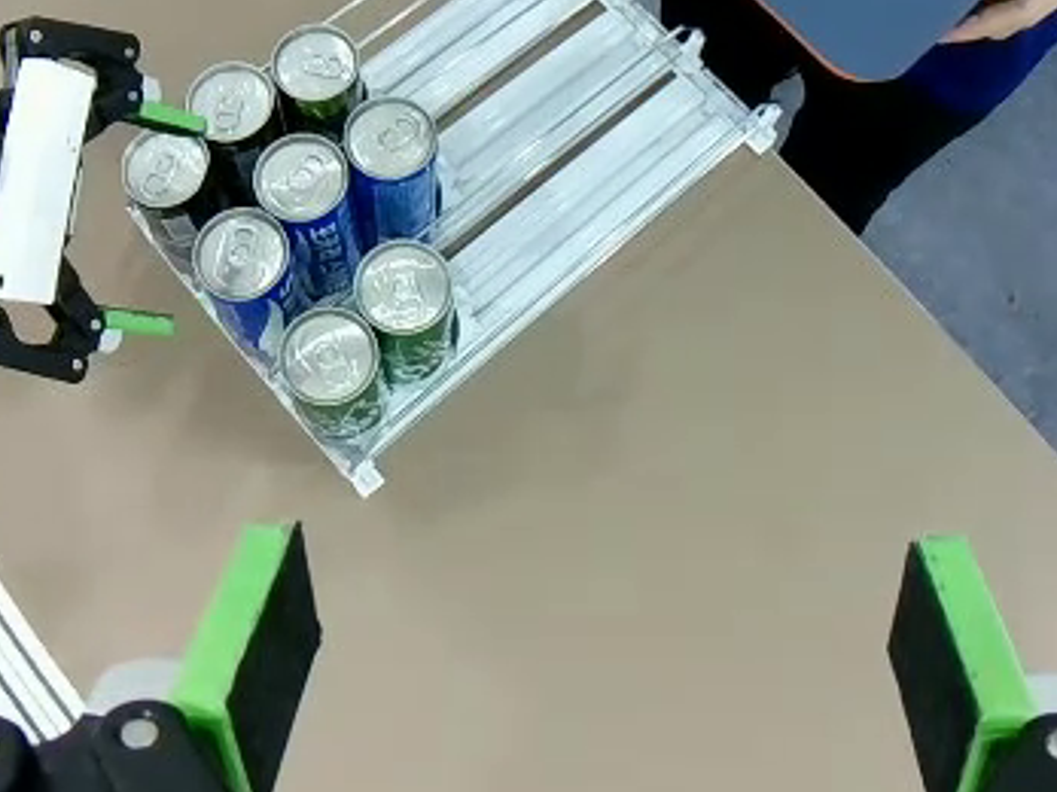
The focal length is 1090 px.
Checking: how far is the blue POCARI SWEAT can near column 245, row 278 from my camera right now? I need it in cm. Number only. 55.2
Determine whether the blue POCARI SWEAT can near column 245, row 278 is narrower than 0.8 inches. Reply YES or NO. NO
